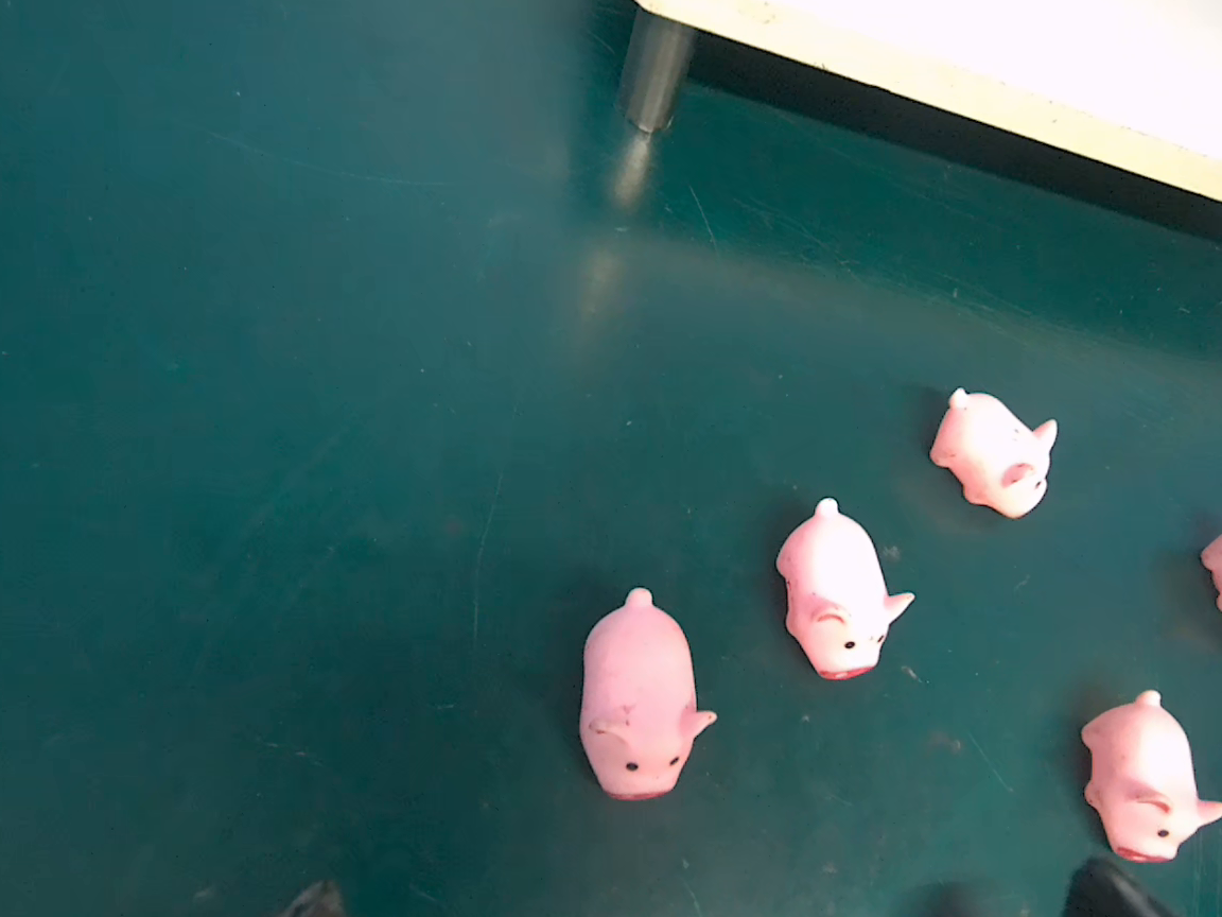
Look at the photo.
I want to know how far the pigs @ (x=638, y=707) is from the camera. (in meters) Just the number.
0.180

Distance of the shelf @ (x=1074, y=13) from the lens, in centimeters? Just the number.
30.5

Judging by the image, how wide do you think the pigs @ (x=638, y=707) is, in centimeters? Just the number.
3.1

